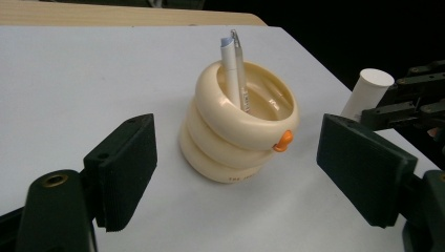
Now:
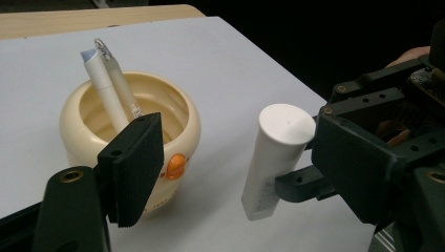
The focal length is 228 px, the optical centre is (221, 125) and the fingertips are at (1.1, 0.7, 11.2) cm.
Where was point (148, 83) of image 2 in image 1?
[252, 73]
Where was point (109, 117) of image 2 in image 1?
[229, 94]
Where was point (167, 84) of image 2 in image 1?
[271, 75]
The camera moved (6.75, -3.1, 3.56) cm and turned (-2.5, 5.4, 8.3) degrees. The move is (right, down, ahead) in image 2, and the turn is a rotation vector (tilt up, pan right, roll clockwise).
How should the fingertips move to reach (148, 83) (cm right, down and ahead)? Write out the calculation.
Match in image 1: (252, 73)
Lens distortion: small
Without the rotation = (252, 73) rotated by (2.5, -5.4, -8.3) degrees = (222, 60)
Parallax in x = 222 − 148 = 74 px
Pixels from centre = 222 − 221 = 1 px
Depth = (focal length × move right − pixels from centre × move ahead) / parallax = (228 × 6.75 − 1 × 3.56) / 74 = (1539 − 3.56) / 74 = 1535.44 / 74 = 20.7 cm
Right of the camera = (x − centre x) × depth / focal length = (148 − 221) × 20.7 / 228 = -6.6 cm
Down from the camera = (y − centre y) × depth / focal length = (83 − 125) × 20.7 / 228 = -3.8 cm
From the fingertips = (right, down, depth) − fingertips = (-6.6, -3.8, 20.7) − (1.1, 0.7, 11.2) = (-7.7, -4.5, 9.5) cm
Is that point where the fingertips would close? no
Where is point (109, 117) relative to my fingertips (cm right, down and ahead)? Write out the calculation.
Match in image 1: (229, 94)
Lens distortion: small
Without the rotation = (229, 94) rotated by (2.5, -5.4, -8.3) degrees = (202, 84)
Parallax in x = 202 − 109 = 93 px
Pixels from centre = 202 − 221 = -19 px
Depth = (focal length × move right − pixels from centre × move ahead) / parallax = (228 × 6.75 − (-19) × 3.56) / 93 = (1539 − (-67.64)) / 93 = 1606.64 / 93 = 17.3 cm
Right of the camera = (x − centre x) × depth / focal length = (109 − 221) × 17.3 / 228 = -8.5 cm
Down from the camera = (y − centre y) × depth / focal length = (117 − 125) × 17.3 / 228 = -0.6 cm
From the fingertips = (right, down, depth) − fingertips = (-8.5, -0.6, 17.3) − (1.1, 0.7, 11.2) = (-9.6, -1.3, 6.1) cm
Is that point where the fingertips would close? no
